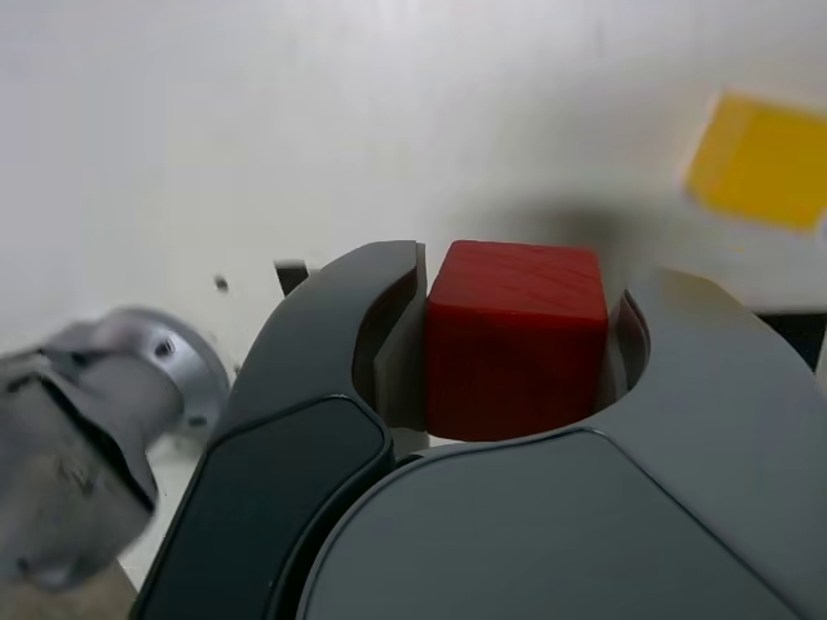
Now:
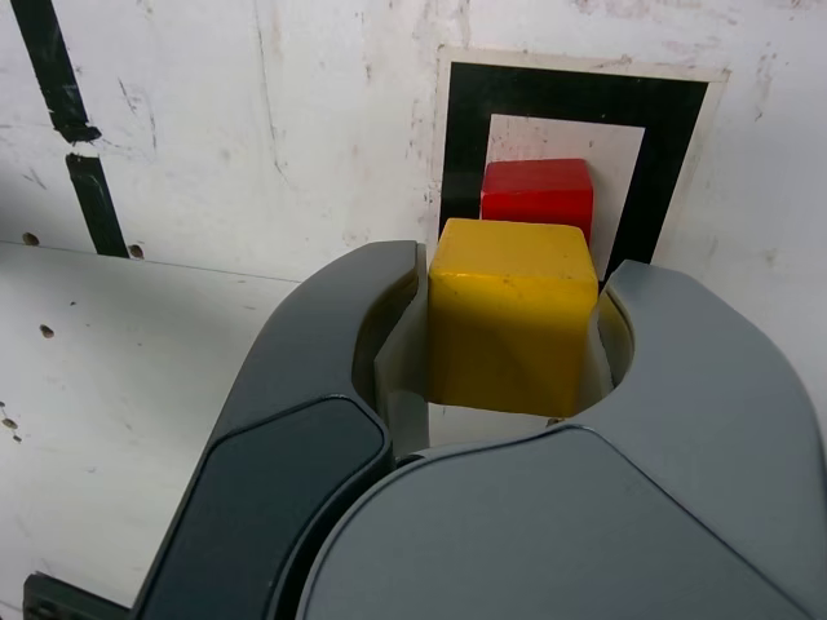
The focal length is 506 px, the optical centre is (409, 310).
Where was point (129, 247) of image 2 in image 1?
hidden
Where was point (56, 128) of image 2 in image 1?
hidden
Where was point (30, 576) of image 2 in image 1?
out of view
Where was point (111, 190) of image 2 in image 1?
hidden
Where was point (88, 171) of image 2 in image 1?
hidden
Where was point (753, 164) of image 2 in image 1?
out of view
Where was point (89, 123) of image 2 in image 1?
hidden
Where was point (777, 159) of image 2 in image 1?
out of view
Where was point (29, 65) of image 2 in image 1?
hidden
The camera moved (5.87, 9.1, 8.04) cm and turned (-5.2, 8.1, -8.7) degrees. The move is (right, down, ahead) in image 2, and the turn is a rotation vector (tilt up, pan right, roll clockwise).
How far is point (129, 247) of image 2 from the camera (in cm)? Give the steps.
In image 1: hidden, so can't triangulate
Depth ≈ 26.9 cm
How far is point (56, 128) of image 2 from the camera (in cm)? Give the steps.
In image 1: hidden, so can't triangulate
Depth ≈ 23.8 cm
